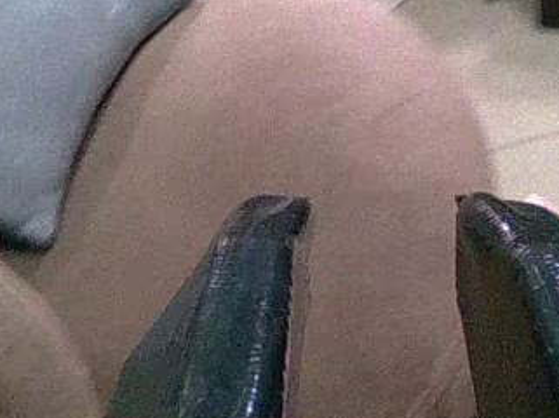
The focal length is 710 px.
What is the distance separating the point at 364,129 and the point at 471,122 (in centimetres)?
9.1

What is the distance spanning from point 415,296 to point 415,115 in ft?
0.538

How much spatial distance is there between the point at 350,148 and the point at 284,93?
9.1cm

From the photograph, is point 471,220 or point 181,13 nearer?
point 471,220

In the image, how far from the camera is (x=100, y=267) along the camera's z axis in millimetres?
469

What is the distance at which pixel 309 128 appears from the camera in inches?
20.76

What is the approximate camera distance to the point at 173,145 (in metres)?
0.543

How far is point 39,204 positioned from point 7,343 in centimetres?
22.2

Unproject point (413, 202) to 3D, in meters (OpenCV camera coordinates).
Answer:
(0.089, -0.004, 0.469)

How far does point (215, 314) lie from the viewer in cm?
6.8

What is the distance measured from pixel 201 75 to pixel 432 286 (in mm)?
291

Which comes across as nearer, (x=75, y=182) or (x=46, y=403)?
(x=46, y=403)

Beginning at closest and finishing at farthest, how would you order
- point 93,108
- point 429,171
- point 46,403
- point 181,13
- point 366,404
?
point 46,403
point 366,404
point 429,171
point 93,108
point 181,13

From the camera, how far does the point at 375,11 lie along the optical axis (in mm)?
698

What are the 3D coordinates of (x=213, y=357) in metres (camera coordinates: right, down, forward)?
(-0.006, 0.013, 0.063)

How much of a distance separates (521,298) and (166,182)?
0.456m

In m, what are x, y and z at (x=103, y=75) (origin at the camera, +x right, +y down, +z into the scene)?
(-0.151, -0.115, 0.618)

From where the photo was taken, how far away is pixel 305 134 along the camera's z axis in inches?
20.50

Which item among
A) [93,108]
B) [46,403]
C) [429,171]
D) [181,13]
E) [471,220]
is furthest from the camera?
[181,13]

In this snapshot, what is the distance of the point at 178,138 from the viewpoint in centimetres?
54.9

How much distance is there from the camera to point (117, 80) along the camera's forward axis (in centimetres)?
64.4

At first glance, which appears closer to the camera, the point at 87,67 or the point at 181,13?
the point at 87,67

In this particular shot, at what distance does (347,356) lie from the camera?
0.401 m
